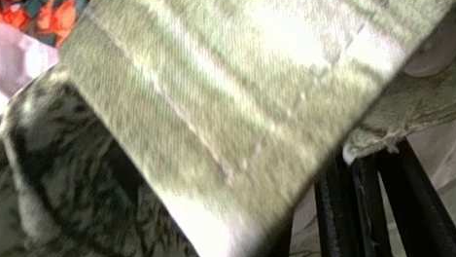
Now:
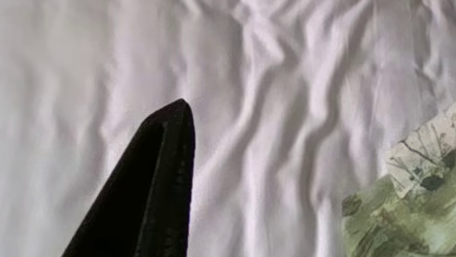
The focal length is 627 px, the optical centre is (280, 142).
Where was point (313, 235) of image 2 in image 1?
out of view
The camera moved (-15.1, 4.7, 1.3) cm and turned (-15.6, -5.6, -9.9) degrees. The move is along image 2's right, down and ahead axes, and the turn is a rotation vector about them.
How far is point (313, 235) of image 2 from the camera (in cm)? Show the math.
Same point in image 1: out of view, so can't triangulate
Depth ≈ 55.0 cm
